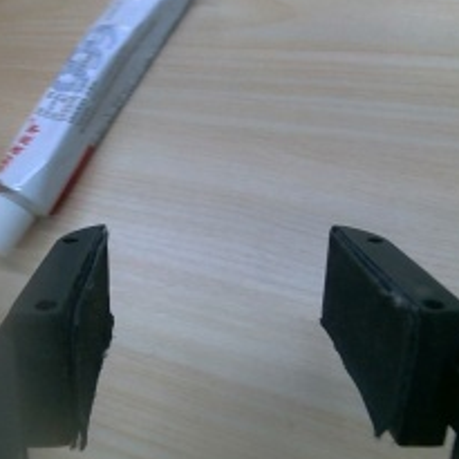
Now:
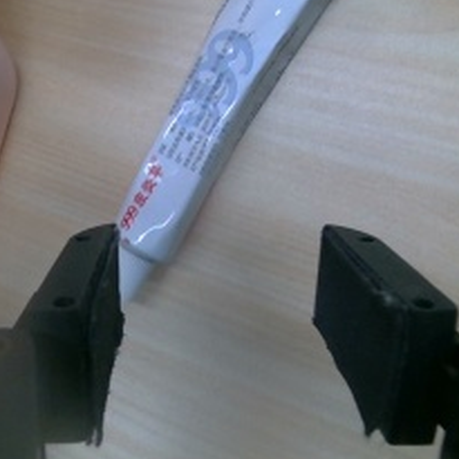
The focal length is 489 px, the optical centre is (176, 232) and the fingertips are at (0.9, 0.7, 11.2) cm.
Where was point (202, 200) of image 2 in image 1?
[78, 162]
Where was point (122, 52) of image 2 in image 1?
[22, 68]
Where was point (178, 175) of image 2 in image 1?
[51, 128]
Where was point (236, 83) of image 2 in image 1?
[102, 56]
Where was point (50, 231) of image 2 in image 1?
out of view
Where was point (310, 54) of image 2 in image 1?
[173, 50]
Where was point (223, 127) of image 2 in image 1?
[90, 86]
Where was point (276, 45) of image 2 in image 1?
[135, 30]
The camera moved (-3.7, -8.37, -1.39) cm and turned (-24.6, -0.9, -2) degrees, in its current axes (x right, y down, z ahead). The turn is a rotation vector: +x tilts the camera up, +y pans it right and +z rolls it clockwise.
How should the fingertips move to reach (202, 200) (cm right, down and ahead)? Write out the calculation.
Same point in image 1: (78, 162)
Lens distortion: small
With the camera's turn undone = (78, 162) rotated by (24.6, 0.9, 2) degrees = (76, -86)
Parallax in y = -86 - 200 = -286 px
Pixels from centre = -86 - 232 = -318 px
Depth = (focal length · move down - pixels from centre · move ahead) / parallax = (489 · (-8.37) - (-318) · (-1.39)) / (-286) = (-4092.93 - 442.02) / (-286) = -4534.95 / (-286) = 15.9 cm
Right of the camera = (x - centre x) · depth / focal length = (202 - 176) · 15.9 / 489 = 0.8 cm
Down from the camera = (y - centre y) · depth / focal length = (200 - 232) · 15.9 / 489 = -1.0 cm
From the fingertips = (right, down, depth) - fingertips = (0.8, -1.0, 15.9) - (0.9, 0.7, 11.2) = (-0.1, -1.7, 4.7) cm
If I closed now, would that point be between the fingertips? no
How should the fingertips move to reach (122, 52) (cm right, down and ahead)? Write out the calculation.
Same point in image 1: (22, 68)
Lens distortion: small
With the camera's turn undone = (22, 68) rotated by (24.6, 0.9, 2) degrees = (-3, -232)
Parallax in y = -232 - 52 = -284 px
Pixels from centre = -232 - 232 = -464 px
Depth = (focal length · move down - pixels from centre · move ahead) / parallax = (489 · (-8.37) - (-464) · (-1.39)) / (-284) = (-4092.93 - 644.96) / (-284) = -4737.89 / (-284) = 16.7 cm
Right of the camera = (x - centre x) · depth / focal length = (122 - 176) · 16.7 / 489 = -1.8 cm
Down from the camera = (y - centre y) · depth / focal length = (52 - 232) · 16.7 / 489 = -6.1 cm
From the fingertips = (right, down, depth) - fingertips = (-1.8, -6.1, 16.7) - (0.9, 0.7, 11.2) = (-2.7, -6.8, 5.5) cm
If I closed now, would that point be between the fingertips? no
